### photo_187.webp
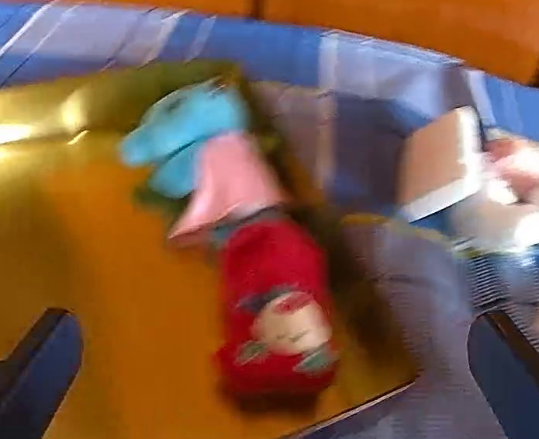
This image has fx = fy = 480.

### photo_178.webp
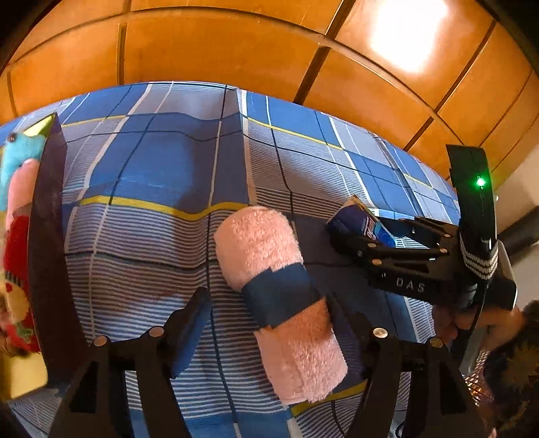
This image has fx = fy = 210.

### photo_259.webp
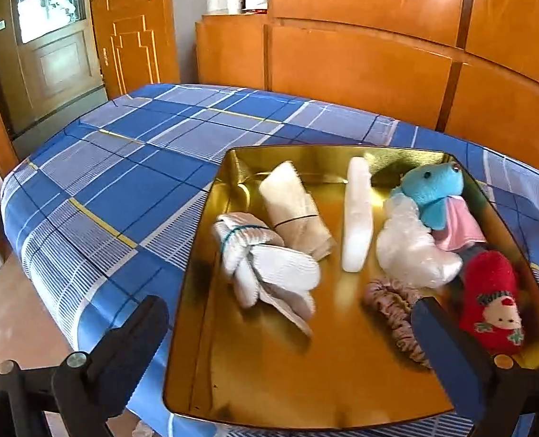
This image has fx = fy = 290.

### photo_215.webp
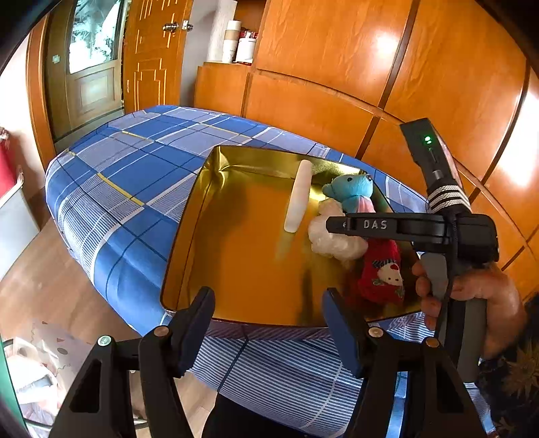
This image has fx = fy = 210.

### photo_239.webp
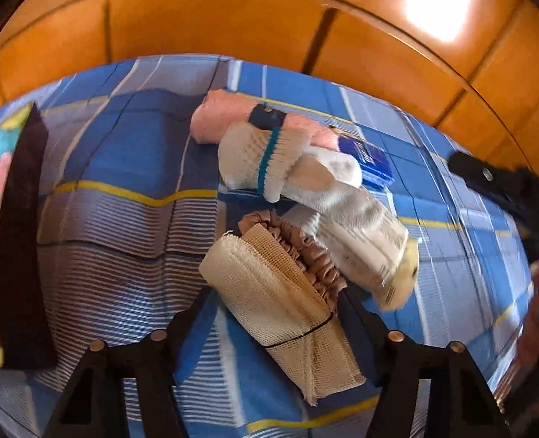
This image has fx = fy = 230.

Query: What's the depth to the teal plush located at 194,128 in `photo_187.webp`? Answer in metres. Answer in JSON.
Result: {"result_m": 0.296}
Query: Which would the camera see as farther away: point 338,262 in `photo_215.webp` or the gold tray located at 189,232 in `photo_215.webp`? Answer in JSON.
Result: {"result": "point 338,262 in `photo_215.webp`"}
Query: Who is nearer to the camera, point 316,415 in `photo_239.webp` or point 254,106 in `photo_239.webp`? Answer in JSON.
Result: {"result": "point 316,415 in `photo_239.webp`"}
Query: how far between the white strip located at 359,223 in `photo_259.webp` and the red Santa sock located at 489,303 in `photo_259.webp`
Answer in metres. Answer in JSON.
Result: {"result_m": 0.129}
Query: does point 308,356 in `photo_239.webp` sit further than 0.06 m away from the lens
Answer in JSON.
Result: {"result": true}
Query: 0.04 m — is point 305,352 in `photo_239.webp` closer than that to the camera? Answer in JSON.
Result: {"result": false}
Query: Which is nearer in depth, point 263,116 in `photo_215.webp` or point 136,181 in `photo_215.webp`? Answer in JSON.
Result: {"result": "point 136,181 in `photo_215.webp`"}
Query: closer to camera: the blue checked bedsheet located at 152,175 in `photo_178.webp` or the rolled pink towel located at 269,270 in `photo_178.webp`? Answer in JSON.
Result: {"result": "rolled pink towel"}
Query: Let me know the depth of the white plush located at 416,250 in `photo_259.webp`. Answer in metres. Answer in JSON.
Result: {"result_m": 0.214}
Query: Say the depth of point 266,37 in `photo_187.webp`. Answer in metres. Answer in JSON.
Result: {"result_m": 0.480}
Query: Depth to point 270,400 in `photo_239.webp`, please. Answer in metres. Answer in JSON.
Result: {"result_m": 0.100}
